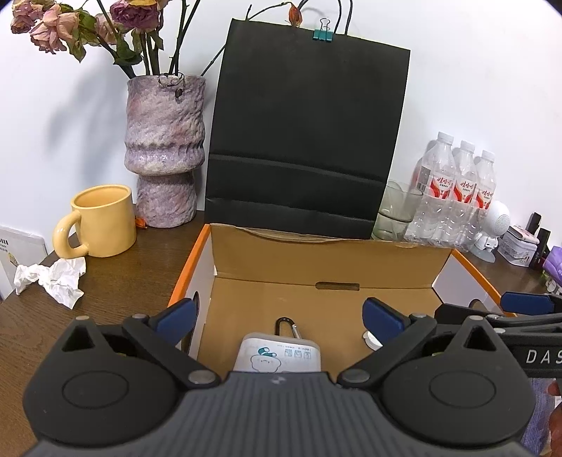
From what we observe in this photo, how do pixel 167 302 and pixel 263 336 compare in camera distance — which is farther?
pixel 167 302

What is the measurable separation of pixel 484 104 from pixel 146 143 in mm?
635

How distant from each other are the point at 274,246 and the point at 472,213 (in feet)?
1.431

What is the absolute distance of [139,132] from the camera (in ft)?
1.021

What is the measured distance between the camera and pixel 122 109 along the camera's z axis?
406mm

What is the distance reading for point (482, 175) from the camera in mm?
406

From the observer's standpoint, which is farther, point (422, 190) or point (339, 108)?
point (422, 190)

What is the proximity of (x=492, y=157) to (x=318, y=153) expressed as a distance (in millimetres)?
394

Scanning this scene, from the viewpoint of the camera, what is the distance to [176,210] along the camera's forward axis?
396 mm

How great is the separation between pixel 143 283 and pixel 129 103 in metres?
0.255

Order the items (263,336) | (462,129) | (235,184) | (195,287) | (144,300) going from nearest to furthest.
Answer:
1. (263,336)
2. (195,287)
3. (144,300)
4. (235,184)
5. (462,129)

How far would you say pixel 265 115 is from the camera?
31.9cm

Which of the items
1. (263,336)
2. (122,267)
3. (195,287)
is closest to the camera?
(263,336)

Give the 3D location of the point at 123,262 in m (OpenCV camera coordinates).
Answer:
(-0.208, 0.035, 0.306)

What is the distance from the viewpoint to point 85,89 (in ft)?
1.243

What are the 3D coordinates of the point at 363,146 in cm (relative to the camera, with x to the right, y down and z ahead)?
(11.4, -12.1, 32.9)

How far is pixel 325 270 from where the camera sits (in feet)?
1.017

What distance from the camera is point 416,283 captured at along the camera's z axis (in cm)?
32.8

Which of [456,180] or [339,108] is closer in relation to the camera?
[339,108]

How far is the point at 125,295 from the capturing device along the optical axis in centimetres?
25.5

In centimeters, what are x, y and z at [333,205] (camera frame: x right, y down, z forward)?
(7.8, -4.4, 37.0)

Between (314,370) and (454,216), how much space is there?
448mm

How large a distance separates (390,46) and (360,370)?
374 mm
